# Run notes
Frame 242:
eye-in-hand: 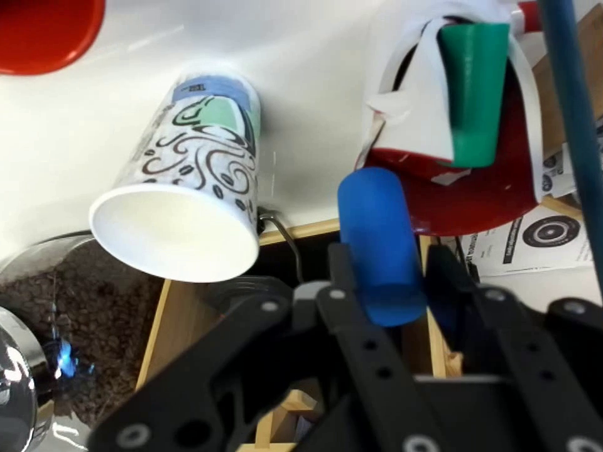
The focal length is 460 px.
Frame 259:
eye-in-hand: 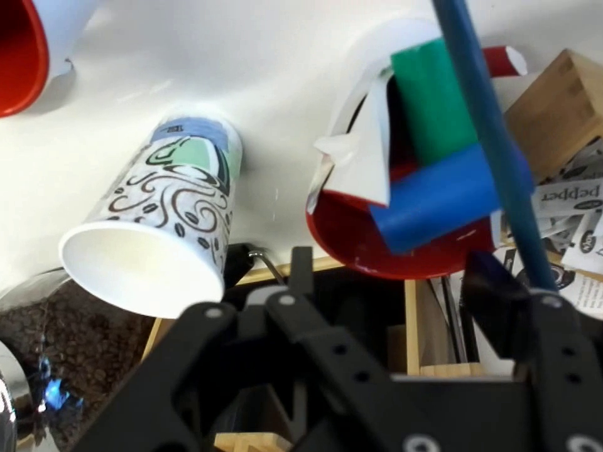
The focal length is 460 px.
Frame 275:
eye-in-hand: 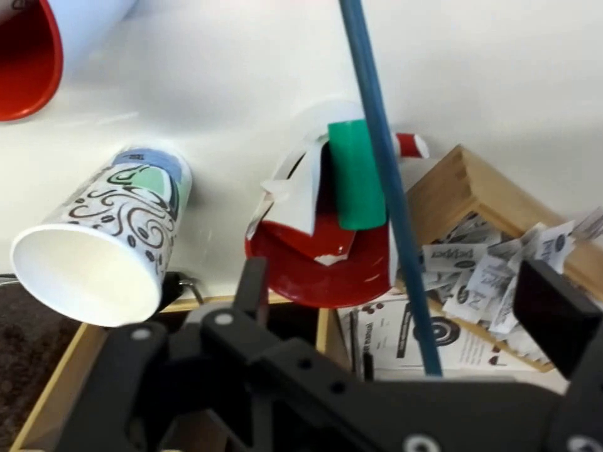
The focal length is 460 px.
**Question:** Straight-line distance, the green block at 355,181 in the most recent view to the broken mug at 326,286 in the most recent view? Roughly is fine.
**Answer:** Somewhere around 67 mm.

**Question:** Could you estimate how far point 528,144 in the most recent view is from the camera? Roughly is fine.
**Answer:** Point 528,144 in the most recent view sits about 312 mm away.

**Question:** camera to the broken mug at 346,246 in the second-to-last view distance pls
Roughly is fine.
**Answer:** 223 mm from the camera.

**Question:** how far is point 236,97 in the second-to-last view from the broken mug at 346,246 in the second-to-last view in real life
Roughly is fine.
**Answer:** Around 131 mm.

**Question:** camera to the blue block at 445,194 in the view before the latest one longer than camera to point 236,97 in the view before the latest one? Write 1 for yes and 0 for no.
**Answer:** 0

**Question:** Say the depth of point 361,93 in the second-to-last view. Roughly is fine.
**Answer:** Roughly 211 mm from the viewpoint.

